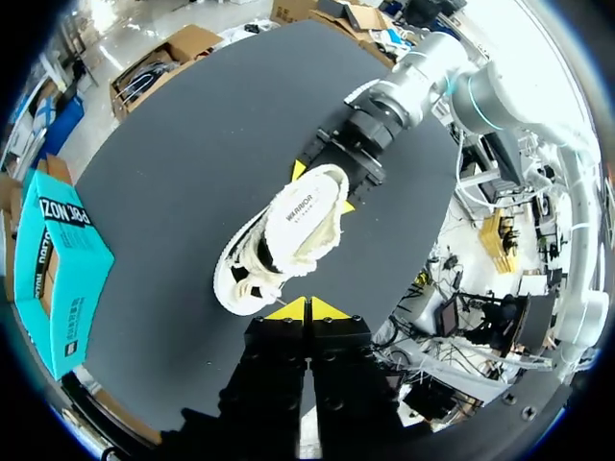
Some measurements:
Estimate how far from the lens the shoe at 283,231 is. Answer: Somewhere near 29.4 centimeters.
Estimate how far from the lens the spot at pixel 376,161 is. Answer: Somewhere near 28.7 centimeters.
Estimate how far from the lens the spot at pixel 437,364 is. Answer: Somewhere near 68.5 centimeters.
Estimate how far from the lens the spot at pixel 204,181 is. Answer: Somewhere near 29.0 centimeters.
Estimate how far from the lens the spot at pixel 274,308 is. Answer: Somewhere near 29.9 centimeters.
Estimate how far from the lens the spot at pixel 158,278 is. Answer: Somewhere near 25.3 centimeters.
